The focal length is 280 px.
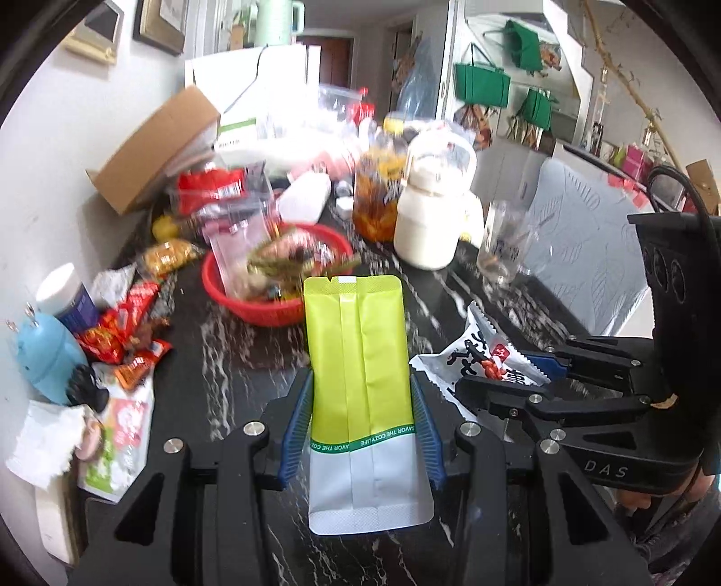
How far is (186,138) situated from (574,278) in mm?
854

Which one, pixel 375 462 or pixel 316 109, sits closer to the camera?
pixel 375 462

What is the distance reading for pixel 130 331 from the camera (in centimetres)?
24.5

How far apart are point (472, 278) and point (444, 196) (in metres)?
0.141

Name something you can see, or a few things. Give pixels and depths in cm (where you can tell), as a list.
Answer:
- glass mug (507, 244)
- amber jar (376, 199): 39.9 cm
- black marble table (235, 370): 25.5 cm
- cream jug (433, 212): 33.7 cm
- cardboard box (153, 149): 28.8 cm
- red basket (275, 311): 24.6 cm

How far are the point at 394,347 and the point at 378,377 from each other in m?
0.016

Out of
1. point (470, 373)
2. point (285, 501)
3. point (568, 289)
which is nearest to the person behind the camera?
point (470, 373)

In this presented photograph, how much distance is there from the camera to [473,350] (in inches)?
5.58

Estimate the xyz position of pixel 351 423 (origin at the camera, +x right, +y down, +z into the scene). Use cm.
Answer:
(-0.3, 4.9, 10.8)

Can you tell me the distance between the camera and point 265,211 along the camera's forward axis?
46.2 cm

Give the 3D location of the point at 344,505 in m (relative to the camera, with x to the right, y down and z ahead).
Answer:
(-0.006, 0.080, 0.090)

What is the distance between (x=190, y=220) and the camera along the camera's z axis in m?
0.406

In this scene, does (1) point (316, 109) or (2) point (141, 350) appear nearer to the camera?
(2) point (141, 350)

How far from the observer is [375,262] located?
0.410 m

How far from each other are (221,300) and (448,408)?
0.229 meters

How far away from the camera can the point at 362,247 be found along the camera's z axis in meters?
0.440

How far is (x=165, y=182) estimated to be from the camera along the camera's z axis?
0.387 metres

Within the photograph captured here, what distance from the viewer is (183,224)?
1.321 ft
